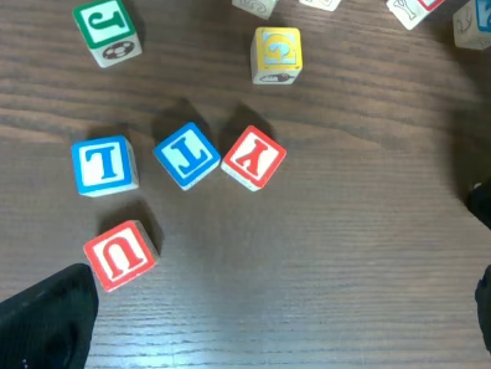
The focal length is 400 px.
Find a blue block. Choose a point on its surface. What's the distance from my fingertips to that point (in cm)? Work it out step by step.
Where the fingertips would meet: at (278, 288), depth ≈ 9.5 cm
Blue block: at (187, 155), depth ≈ 24.5 cm
Forward = object depth - fingertip depth = 24.5 - 9.5 = 15.0 cm
Right of the fingertips ≈ -5.7 cm
Down from the fingertips ≈ -2.8 cm
Distance = sqrt(forward^2 + right^2 + down^2) = sqrt(15.0^2 + (-5.7)^2 + (-2.8)^2) = 16.3 cm
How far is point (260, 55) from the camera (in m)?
0.266
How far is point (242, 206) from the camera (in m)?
0.276
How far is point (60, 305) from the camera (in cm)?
8.3
